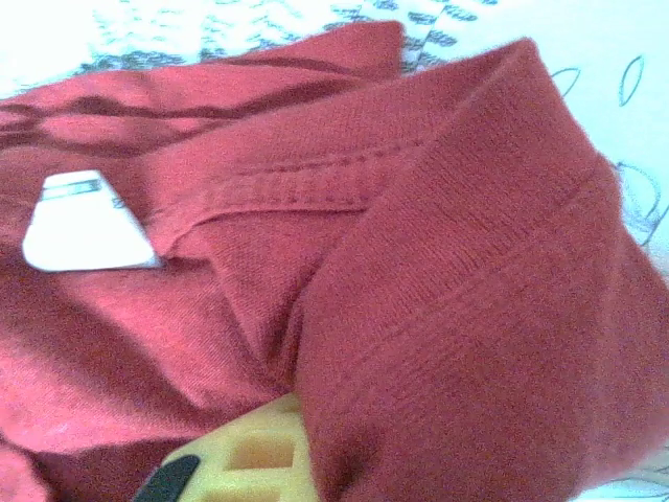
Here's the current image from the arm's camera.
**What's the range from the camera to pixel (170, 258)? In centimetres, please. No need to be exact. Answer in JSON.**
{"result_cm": 9}

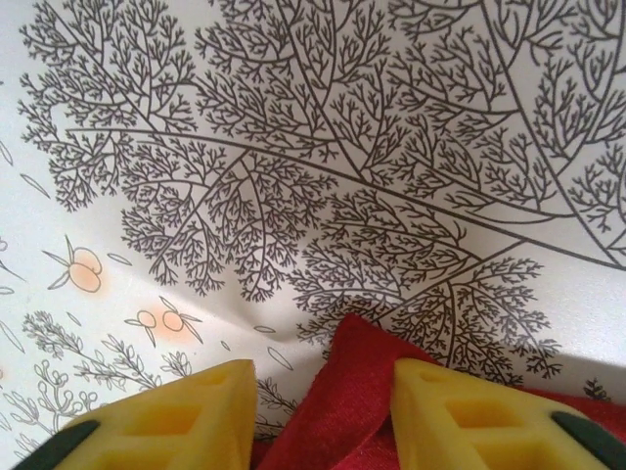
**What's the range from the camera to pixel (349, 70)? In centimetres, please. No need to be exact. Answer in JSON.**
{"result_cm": 7}

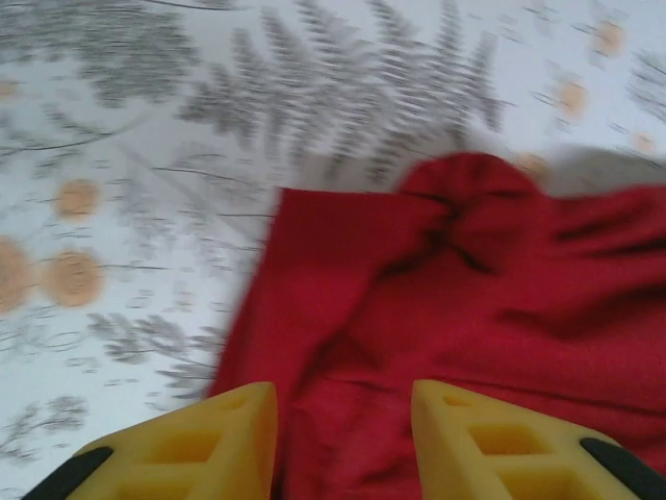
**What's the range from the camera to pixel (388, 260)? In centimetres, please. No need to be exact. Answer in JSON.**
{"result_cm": 17}

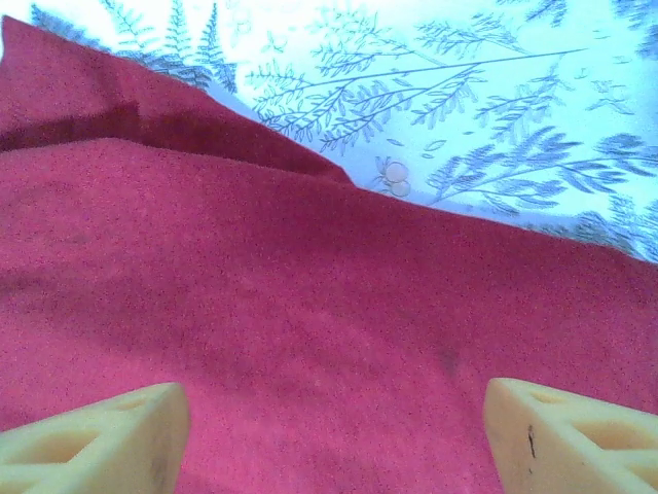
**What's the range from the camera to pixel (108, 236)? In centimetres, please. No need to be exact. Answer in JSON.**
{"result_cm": 16}

